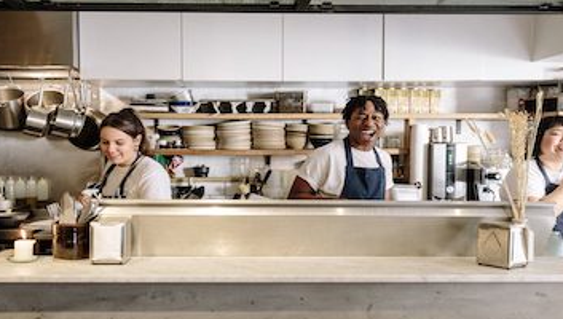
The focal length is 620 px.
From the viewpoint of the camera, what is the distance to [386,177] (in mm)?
3263

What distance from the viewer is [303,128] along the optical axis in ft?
14.8

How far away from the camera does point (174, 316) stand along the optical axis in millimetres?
1849

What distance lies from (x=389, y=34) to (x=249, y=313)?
3049mm

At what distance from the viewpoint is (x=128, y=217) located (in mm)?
1947

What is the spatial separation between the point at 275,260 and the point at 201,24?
271 centimetres

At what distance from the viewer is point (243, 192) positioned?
4.51m

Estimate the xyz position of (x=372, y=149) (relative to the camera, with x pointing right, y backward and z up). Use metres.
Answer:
(0.47, -3.27, 0.05)

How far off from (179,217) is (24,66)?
2.70 metres

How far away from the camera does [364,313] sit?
189 centimetres

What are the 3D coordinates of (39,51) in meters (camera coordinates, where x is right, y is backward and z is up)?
(-1.65, -4.17, 0.73)

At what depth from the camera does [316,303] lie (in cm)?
188

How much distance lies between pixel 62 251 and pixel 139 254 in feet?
0.79

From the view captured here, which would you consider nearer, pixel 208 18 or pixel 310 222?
pixel 310 222

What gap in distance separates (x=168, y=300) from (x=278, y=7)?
3.56 ft

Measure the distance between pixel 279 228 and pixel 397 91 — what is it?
2898 mm

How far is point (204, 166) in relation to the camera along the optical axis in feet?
15.5

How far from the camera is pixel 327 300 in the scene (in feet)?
6.16

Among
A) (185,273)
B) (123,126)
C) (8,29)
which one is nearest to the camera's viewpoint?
(185,273)

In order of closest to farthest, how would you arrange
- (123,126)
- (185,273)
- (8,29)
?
(185,273) → (123,126) → (8,29)

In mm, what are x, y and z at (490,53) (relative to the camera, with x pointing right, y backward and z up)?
(1484, -4555, 753)

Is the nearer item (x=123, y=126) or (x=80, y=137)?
(x=123, y=126)

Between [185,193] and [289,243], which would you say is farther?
[185,193]
